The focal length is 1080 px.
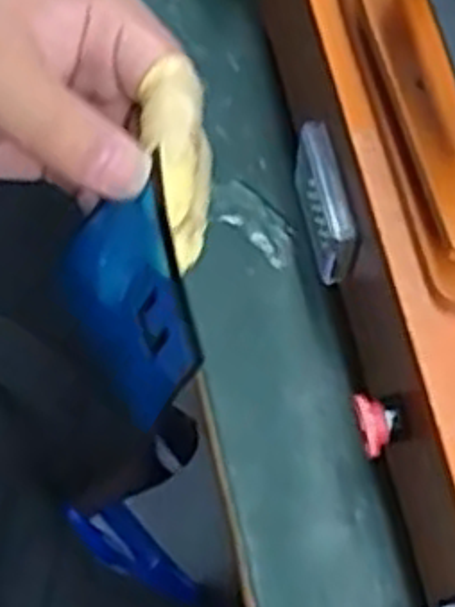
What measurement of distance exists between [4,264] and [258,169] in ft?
0.460

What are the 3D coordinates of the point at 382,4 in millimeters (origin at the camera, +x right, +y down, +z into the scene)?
(53, -102, 363)

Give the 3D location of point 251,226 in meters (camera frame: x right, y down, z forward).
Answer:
(0.012, -0.036, 0.504)

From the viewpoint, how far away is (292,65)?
0.500 m

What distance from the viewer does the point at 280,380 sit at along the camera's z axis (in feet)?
1.565

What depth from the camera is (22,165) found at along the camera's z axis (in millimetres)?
383

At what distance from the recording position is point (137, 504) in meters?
1.080

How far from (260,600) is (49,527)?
0.139 m

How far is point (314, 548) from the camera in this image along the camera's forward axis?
1.484 feet

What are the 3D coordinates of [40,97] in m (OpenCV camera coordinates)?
(-0.055, -0.061, 0.319)

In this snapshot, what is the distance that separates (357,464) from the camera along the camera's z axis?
0.460 m

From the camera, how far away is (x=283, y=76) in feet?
1.671

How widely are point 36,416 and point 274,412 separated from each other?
142 mm

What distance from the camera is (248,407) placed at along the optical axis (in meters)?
0.474

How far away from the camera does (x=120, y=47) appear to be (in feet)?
1.109
